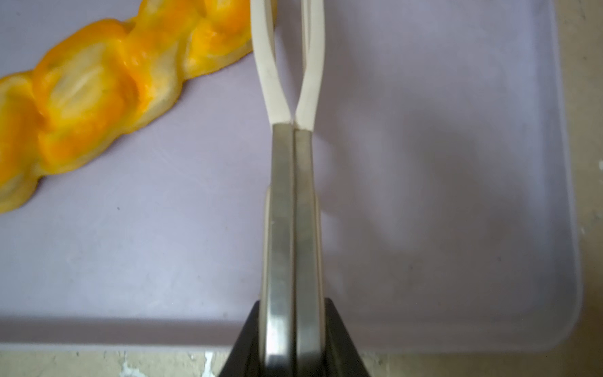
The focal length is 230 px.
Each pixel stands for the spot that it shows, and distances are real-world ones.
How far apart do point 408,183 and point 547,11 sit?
149mm

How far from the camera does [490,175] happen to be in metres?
0.154

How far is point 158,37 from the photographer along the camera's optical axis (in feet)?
0.355

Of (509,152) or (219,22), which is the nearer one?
(219,22)

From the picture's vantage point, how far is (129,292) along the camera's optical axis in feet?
0.404

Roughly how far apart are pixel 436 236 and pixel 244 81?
14.8 cm

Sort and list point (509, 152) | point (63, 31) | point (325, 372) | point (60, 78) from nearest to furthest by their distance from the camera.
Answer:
point (325, 372), point (60, 78), point (63, 31), point (509, 152)

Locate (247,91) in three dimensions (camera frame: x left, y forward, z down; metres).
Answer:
(0.033, 0.136, -0.055)

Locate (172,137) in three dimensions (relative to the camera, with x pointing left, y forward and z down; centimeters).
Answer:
(7.5, 13.0, -2.8)

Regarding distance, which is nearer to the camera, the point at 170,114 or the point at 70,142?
the point at 70,142

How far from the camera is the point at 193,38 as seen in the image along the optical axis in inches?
4.55

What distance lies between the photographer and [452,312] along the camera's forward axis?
0.474ft

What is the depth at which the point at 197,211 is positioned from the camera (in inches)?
5.09

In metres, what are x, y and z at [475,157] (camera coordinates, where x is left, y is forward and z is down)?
(-0.113, 0.154, -0.019)

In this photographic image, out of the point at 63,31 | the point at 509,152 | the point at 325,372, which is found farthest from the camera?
the point at 509,152

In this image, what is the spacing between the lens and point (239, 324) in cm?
12.9

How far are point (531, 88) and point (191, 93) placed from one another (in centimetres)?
22.6

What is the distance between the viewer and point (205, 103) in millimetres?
133

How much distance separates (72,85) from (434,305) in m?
0.224

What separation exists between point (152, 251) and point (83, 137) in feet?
0.208

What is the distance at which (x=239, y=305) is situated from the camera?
130 mm

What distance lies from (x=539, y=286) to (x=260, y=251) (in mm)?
176
